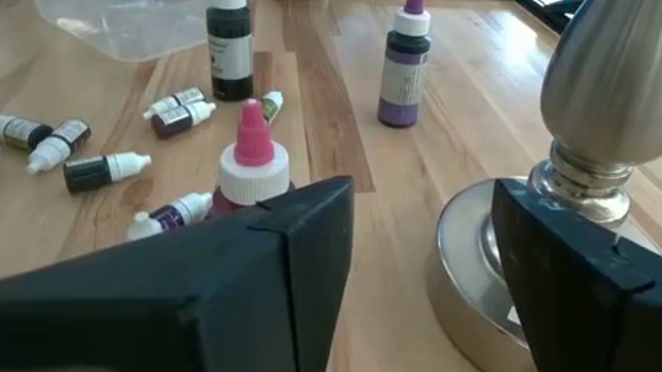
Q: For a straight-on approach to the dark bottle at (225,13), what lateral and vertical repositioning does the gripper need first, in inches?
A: 5.3 inches left, 0.1 inches up
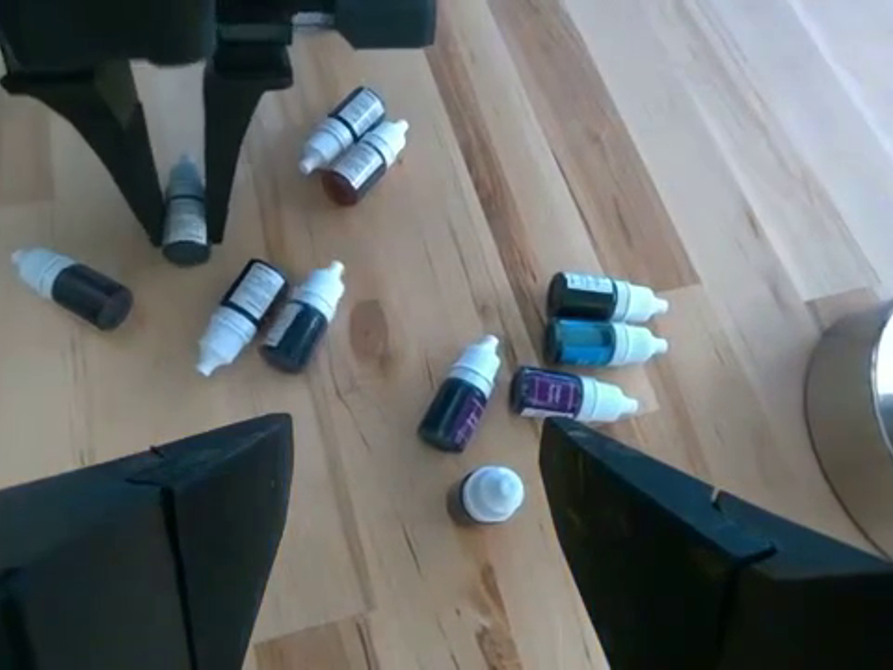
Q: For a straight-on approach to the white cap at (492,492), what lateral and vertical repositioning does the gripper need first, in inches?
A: 1.1 inches right, 2.3 inches down
